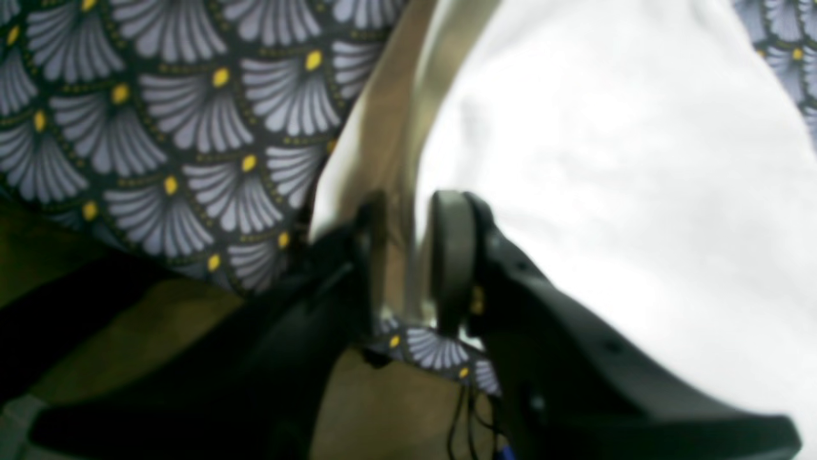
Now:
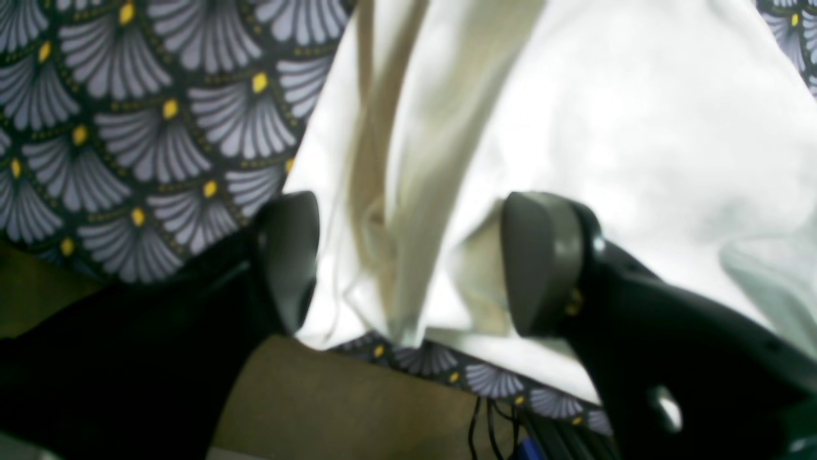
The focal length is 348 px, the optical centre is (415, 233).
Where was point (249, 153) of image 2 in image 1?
[293, 130]
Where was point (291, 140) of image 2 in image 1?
[336, 121]
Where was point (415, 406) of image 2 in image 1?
[386, 412]
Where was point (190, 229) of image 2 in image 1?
[223, 202]
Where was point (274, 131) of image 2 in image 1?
[320, 110]
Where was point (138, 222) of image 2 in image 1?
[170, 191]
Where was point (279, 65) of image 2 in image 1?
[335, 45]
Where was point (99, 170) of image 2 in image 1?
[137, 133]
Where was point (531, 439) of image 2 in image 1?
[511, 447]
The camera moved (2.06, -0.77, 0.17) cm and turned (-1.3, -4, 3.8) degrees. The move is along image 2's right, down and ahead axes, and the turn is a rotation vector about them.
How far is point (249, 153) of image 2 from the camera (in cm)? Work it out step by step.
Same point in image 1: (293, 130)
Lens distortion: small
Without the rotation = (293, 130) rotated by (1.3, 4, -3.8) degrees = (312, 131)
Parallax in x = 312 - 249 = 63 px
Pixels from centre = 312 - 415 = -103 px
Depth = (focal length · move right - pixels from centre · move ahead) / parallax = (348 · 2.06 - (-103) · 0.17) / 63 = (716.88 - (-17.51)) / 63 = 734.39 / 63 = 11.7 cm
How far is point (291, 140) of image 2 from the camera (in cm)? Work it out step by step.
Same point in image 1: (336, 121)
Lens distortion: small
Without the rotation = (336, 121) rotated by (1.3, 4, -3.8) degrees = (353, 119)
Parallax in x = 353 - 291 = 62 px
Pixels from centre = 353 - 415 = -62 px
Depth = (focal length · move right - pixels from centre · move ahead) / parallax = (348 · 2.06 - (-62) · 0.17) / 62 = (716.88 - (-10.54)) / 62 = 727.42 / 62 = 11.7 cm
